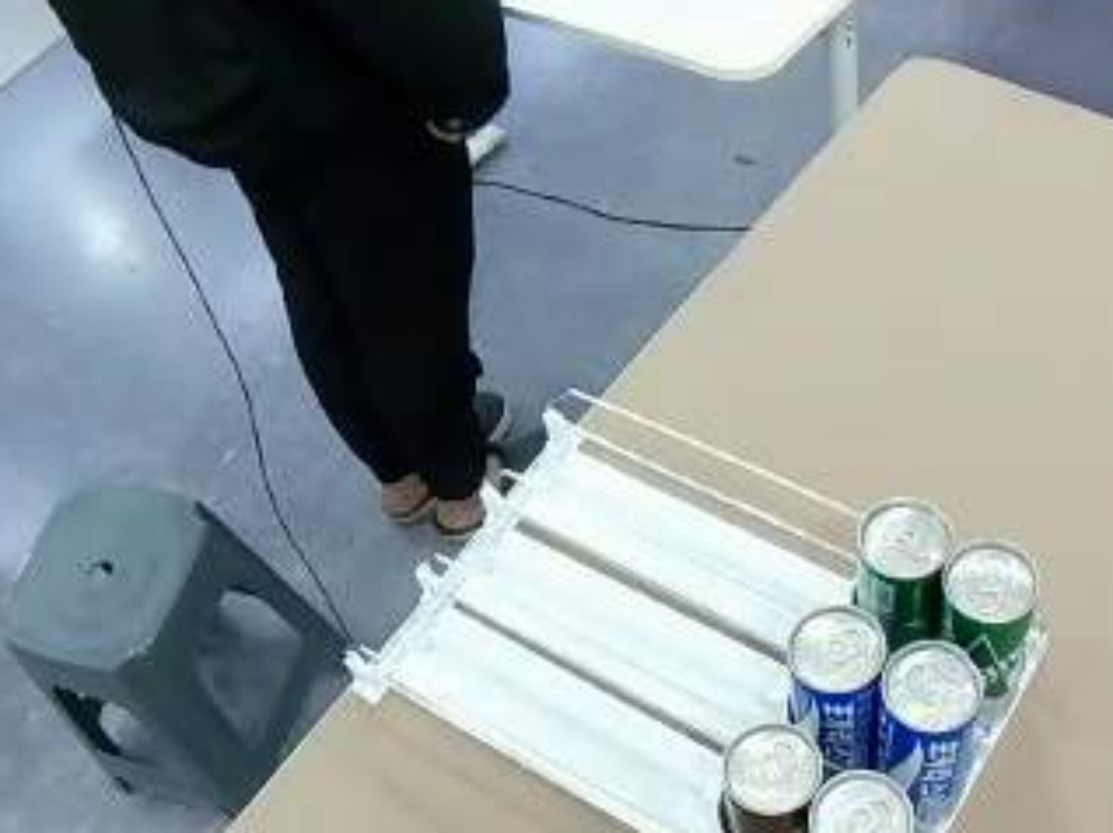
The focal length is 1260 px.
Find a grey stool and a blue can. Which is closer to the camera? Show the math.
Grey stool: at (127, 579), depth ≈ 150.0 cm
Blue can: at (929, 694), depth ≈ 61.7 cm
Compare the depths: 61.7 < 150.0
Closer: blue can
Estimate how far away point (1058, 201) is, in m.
0.966
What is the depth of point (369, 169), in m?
1.305
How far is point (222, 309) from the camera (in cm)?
236.3
